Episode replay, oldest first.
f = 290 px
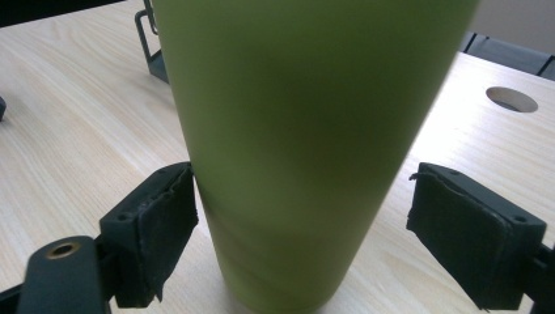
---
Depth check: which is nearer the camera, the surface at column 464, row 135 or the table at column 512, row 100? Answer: The surface at column 464, row 135.
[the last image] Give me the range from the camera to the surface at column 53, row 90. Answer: ~11.1 inches.
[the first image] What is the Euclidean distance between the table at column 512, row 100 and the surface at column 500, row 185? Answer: ~6.6 inches.
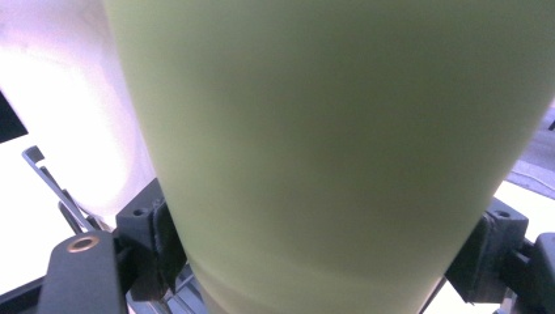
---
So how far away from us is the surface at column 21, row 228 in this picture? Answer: ~9.6 inches.
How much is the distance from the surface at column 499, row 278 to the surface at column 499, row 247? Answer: ~0.4 inches.
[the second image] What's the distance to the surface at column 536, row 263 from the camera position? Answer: ~2.4 inches.
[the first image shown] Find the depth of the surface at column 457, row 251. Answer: ~3.0 inches.
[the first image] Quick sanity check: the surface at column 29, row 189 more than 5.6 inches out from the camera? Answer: Yes.
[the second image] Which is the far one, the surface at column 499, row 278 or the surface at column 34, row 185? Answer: The surface at column 34, row 185.
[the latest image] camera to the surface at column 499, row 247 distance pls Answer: ~2.6 inches.
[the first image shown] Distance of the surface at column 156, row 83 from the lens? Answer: ~11.8 inches.
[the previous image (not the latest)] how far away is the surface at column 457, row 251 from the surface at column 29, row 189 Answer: ~10.0 inches.
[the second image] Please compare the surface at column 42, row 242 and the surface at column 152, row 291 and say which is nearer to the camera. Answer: The surface at column 152, row 291.
